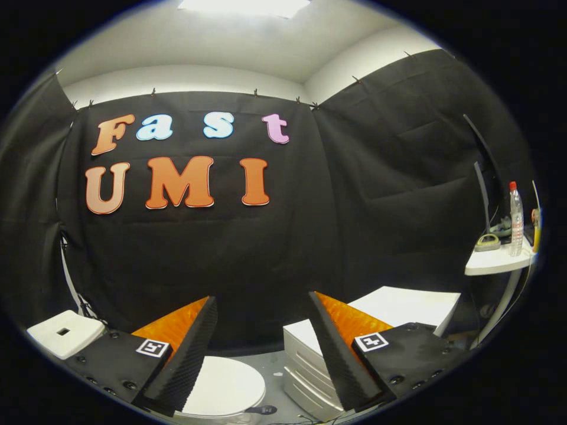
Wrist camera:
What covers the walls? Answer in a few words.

Black cloth curtains

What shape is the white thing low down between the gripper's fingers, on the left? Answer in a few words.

A round, flat disc

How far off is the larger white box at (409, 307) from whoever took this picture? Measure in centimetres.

48

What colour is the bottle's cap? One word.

Red

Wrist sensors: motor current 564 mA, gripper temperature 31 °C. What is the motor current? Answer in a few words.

564 mA

